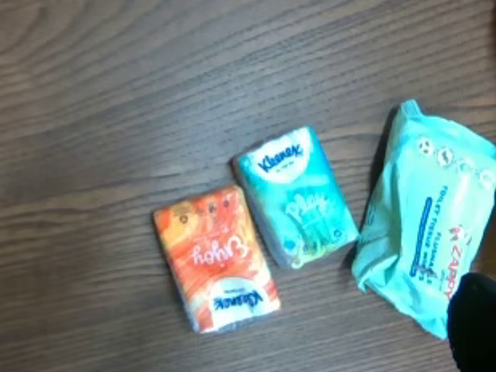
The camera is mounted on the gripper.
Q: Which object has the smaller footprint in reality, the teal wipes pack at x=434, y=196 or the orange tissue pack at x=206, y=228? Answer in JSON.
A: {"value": "orange tissue pack"}
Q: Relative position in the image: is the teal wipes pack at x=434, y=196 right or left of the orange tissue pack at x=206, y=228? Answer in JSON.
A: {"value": "right"}
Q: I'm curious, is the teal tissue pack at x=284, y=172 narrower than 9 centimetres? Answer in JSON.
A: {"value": true}
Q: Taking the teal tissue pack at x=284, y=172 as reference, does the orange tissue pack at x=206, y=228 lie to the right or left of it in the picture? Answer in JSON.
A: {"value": "left"}
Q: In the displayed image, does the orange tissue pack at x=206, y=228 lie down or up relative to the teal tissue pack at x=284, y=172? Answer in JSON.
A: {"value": "down"}
